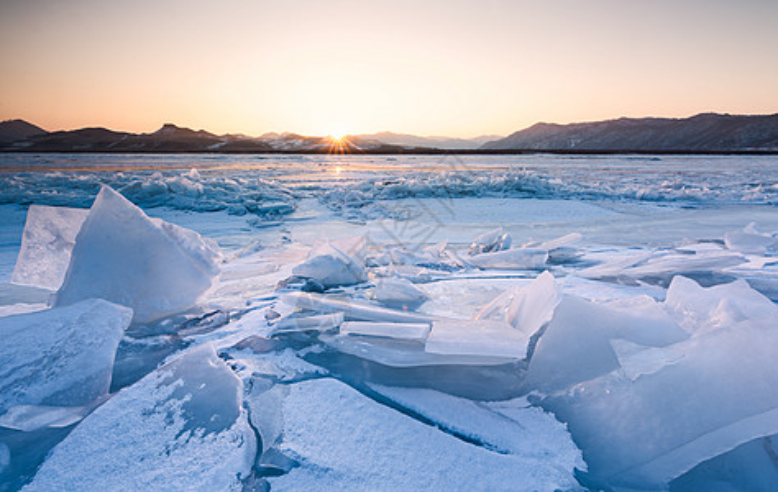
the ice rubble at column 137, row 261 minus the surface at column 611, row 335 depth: 0.48 m.
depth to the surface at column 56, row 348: 1.33 m.
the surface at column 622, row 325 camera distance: 1.38 m.
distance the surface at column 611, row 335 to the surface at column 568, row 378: 0.19 m.
